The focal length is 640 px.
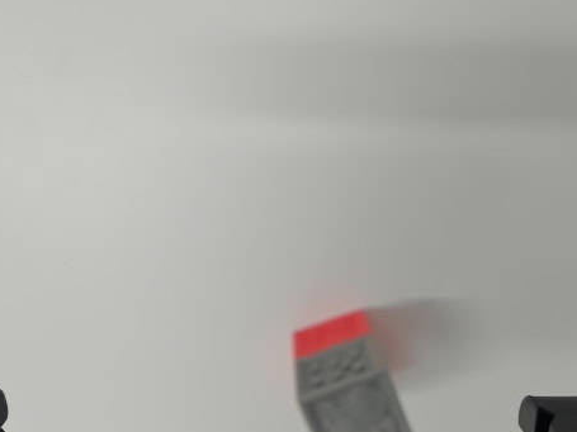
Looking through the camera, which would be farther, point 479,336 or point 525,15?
point 479,336

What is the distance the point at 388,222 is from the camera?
1.447ft

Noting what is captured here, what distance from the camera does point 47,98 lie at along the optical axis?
423 mm

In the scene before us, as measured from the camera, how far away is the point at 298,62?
1.381 feet

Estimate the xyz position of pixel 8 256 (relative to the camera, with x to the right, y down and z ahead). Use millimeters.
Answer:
(-194, 28, 442)

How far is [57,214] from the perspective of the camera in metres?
0.437

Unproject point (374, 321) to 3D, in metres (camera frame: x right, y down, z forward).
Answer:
(0.061, 0.075, 0.455)

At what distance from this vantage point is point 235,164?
1.418 feet

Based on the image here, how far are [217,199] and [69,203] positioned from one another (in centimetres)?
10.1

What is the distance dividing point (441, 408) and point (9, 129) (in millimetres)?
359

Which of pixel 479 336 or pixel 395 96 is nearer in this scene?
pixel 395 96

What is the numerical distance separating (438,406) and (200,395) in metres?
0.173

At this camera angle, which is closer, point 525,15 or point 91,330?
point 525,15

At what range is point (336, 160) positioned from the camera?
0.433 meters

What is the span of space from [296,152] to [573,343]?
240 millimetres

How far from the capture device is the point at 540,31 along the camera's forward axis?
41.9cm

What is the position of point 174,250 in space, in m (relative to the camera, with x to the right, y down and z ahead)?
(-0.079, 0.024, 0.443)

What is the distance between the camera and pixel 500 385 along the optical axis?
46.5 cm

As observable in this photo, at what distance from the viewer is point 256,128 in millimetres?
428

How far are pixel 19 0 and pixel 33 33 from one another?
0.021 meters

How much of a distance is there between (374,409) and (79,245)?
22.8 centimetres
